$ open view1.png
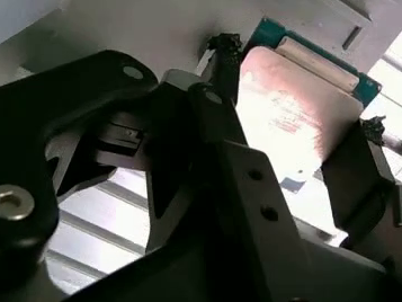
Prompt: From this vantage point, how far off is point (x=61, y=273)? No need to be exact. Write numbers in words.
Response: Thirteen inches.

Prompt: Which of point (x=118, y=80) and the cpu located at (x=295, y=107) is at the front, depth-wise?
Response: Point (x=118, y=80).

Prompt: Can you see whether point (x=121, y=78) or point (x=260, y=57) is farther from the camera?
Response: Point (x=260, y=57).

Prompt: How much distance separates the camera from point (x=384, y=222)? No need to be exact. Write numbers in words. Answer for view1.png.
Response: Four inches.

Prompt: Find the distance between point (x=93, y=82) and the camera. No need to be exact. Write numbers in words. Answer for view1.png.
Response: Four inches.

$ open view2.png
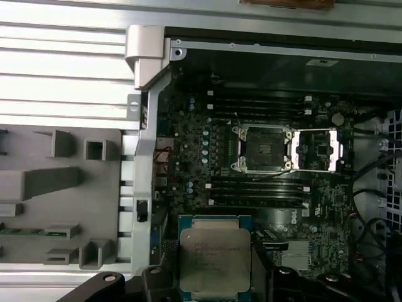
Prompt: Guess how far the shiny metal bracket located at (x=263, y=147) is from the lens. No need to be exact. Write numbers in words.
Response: Fifteen inches.

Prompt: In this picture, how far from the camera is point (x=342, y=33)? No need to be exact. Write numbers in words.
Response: Sixteen inches.

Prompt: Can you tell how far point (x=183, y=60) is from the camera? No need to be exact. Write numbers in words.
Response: Nine inches.

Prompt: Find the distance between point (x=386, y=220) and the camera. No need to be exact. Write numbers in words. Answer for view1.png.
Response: Four inches.

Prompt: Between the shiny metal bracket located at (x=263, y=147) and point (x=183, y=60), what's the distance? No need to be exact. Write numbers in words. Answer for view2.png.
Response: Eight inches.

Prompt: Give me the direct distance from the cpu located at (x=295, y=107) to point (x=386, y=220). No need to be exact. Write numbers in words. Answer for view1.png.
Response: Two inches.

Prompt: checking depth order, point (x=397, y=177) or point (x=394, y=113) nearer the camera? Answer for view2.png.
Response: Point (x=397, y=177).

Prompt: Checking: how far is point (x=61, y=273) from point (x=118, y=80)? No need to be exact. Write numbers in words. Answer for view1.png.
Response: Eleven inches.

